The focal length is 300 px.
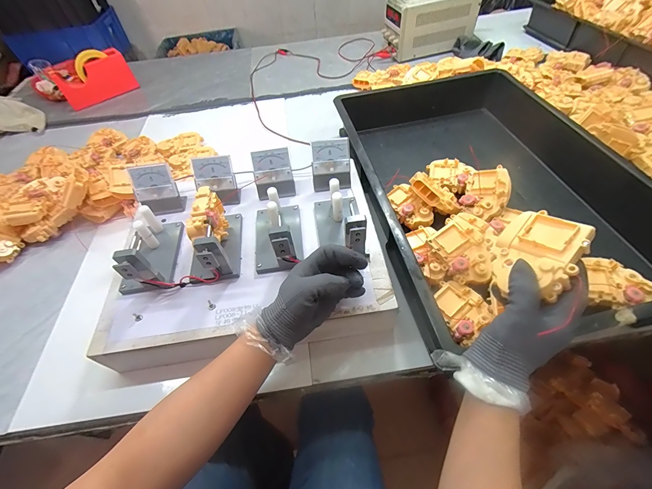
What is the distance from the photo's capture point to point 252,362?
0.329 meters

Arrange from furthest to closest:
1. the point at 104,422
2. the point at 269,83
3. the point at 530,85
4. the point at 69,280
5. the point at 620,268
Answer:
the point at 269,83 > the point at 530,85 > the point at 69,280 > the point at 620,268 > the point at 104,422

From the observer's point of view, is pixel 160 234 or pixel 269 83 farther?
pixel 269 83

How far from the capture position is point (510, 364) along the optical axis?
0.267 meters

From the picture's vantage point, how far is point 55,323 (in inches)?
18.90

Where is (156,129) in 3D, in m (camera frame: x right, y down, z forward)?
(-0.479, -0.326, 0.851)

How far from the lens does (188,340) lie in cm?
37.5

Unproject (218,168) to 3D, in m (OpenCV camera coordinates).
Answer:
(-0.174, -0.122, 0.487)

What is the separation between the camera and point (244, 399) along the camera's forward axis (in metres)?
0.328

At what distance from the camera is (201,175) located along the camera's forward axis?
0.490 m

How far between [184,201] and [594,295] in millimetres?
652

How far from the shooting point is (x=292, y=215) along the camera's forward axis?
48.7cm

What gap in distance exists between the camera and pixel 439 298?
0.430m

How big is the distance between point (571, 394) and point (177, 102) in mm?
1488

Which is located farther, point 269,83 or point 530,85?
point 269,83

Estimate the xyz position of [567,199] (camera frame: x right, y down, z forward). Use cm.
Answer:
(46.0, -8.6, 57.2)

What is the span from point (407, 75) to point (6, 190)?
99.6 centimetres

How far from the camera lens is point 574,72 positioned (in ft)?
2.681

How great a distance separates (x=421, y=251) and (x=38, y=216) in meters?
0.680

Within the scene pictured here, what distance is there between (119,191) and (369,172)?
0.466 metres

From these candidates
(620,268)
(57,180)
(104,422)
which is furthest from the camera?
(57,180)

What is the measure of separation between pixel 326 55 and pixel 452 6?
421 mm
